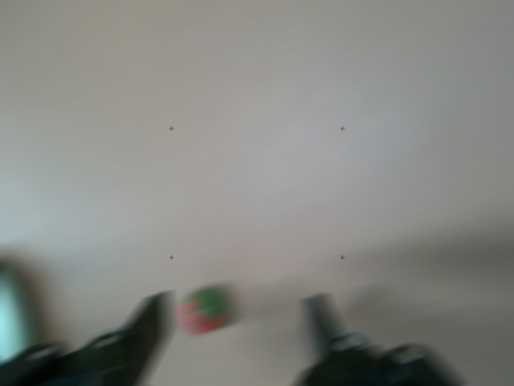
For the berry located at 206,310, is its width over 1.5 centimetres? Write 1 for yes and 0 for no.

1

